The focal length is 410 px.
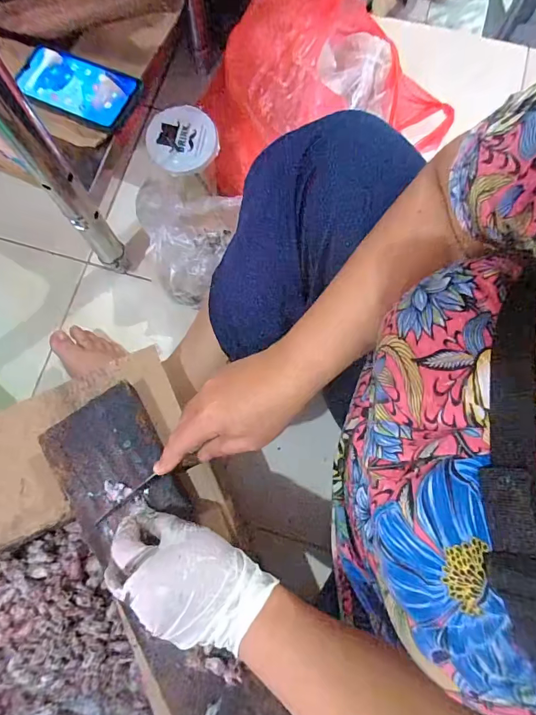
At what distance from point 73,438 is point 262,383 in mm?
202

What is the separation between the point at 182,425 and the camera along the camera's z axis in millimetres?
344

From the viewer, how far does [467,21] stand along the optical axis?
2136 mm

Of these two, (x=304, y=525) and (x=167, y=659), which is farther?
(x=304, y=525)

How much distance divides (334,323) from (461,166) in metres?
0.14

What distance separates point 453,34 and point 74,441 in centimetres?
86.8

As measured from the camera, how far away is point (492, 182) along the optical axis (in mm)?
268

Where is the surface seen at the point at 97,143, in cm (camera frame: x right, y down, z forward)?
(-20.3, -25.4, 48.6)

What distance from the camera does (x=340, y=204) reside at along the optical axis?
17.09 inches

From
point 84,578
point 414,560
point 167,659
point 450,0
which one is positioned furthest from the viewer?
point 450,0

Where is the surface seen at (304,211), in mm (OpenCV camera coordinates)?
(38, -155, 439)

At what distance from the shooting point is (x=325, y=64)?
1.796ft

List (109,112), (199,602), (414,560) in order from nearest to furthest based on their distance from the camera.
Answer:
(414,560) < (199,602) < (109,112)

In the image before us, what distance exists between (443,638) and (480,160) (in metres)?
0.29

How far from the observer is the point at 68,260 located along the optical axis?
2.071 feet

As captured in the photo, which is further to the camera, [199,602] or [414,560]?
[199,602]

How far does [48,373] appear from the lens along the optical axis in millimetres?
594

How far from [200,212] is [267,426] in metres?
0.38

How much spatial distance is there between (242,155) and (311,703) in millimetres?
589

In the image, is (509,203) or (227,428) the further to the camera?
(227,428)

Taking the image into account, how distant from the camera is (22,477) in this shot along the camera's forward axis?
0.41 metres

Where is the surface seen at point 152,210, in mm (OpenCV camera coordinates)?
(-155, -196, 545)

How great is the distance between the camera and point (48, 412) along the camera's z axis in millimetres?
428
